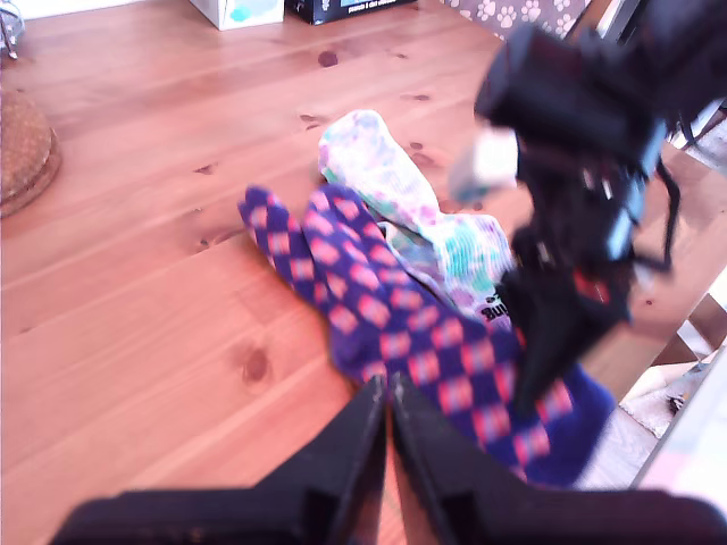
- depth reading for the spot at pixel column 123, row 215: 17.7 inches
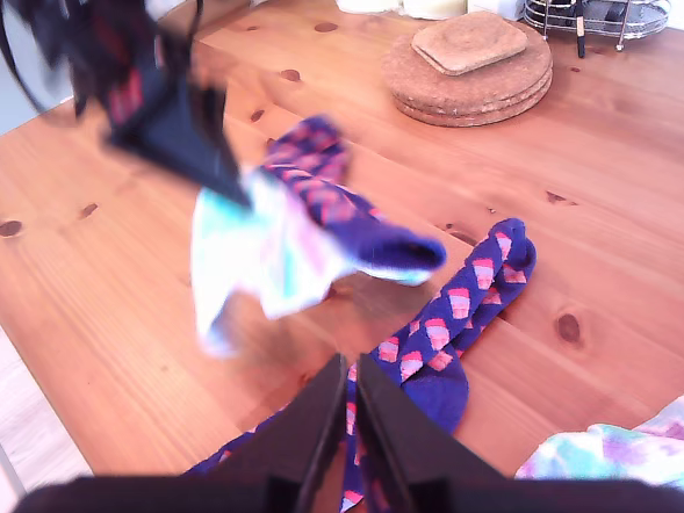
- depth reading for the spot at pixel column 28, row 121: 27.7 inches
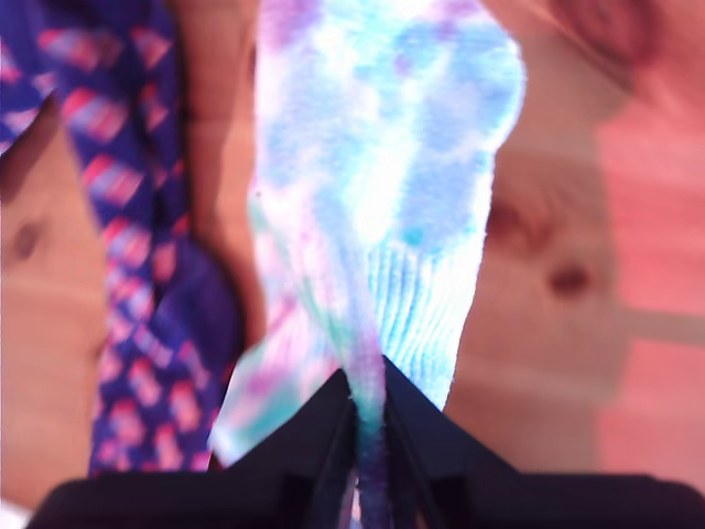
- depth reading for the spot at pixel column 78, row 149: 8.2 inches
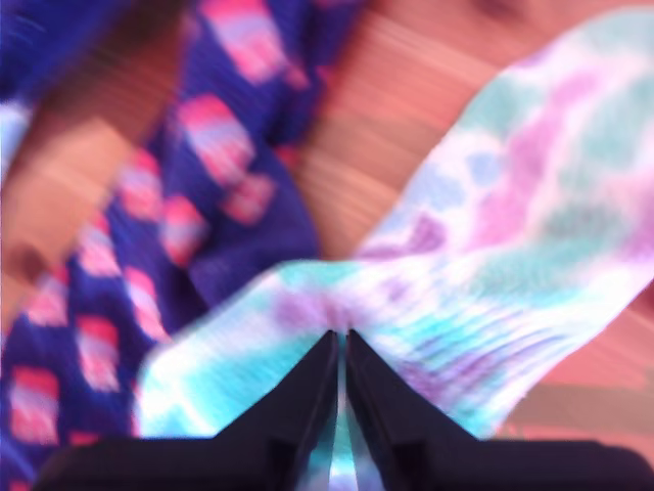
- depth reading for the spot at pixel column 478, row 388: 4.9 inches
